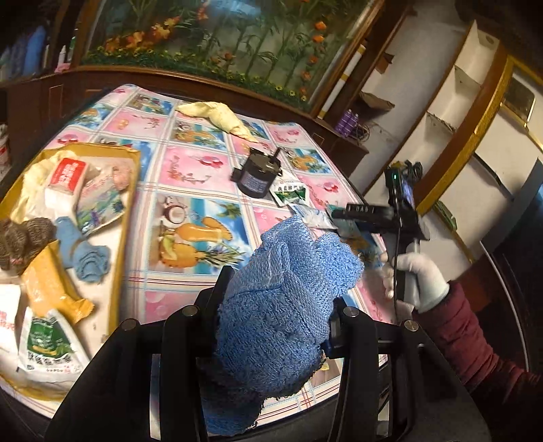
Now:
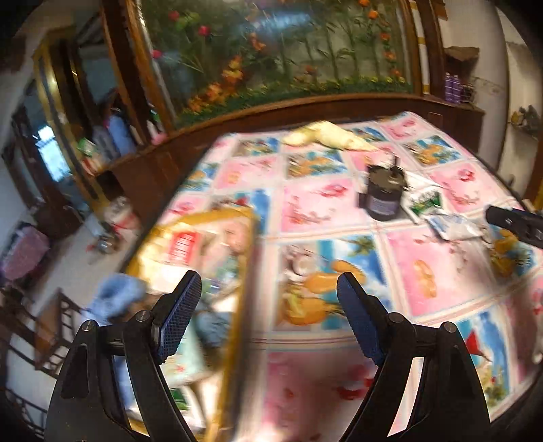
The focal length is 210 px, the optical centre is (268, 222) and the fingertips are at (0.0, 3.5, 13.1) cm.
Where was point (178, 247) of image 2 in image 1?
[63, 173]
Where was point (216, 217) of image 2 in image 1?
[104, 153]
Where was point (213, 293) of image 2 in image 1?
[92, 224]
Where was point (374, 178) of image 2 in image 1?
[254, 158]
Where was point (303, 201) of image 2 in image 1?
[182, 162]
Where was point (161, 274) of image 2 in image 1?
[41, 196]
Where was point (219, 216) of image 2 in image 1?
[107, 153]
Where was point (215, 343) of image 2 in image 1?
[92, 276]
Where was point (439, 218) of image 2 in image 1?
[300, 206]
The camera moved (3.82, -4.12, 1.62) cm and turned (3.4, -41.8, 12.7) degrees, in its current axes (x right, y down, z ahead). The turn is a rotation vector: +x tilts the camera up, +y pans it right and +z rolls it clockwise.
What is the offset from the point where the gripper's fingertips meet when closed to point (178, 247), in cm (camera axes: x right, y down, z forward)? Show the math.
Match in image 1: (63, 173)
Lens distortion: too large to triangulate
Estimated depth ~ 26.6 cm
Right of the camera ~ -12.4 cm
Down from the camera ~ 3.4 cm
Offset = (right, down, depth) - fingertips = (-12.4, 3.4, 26.6) - (0.0, 3.5, 13.1) = (-12.4, -0.1, 13.5) cm
If I closed now, would that point be between the fingertips? no
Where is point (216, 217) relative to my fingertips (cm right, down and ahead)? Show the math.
Match in image 1: (104, 153)
Lens distortion: too large to triangulate
Estimated depth ~ 30.9 cm
Right of the camera ~ -7.9 cm
Down from the camera ~ -0.8 cm
Offset = (right, down, depth) - fingertips = (-7.9, -0.8, 30.9) - (0.0, 3.5, 13.1) = (-7.9, -4.3, 17.8) cm
If I closed now, would that point be between the fingertips? no
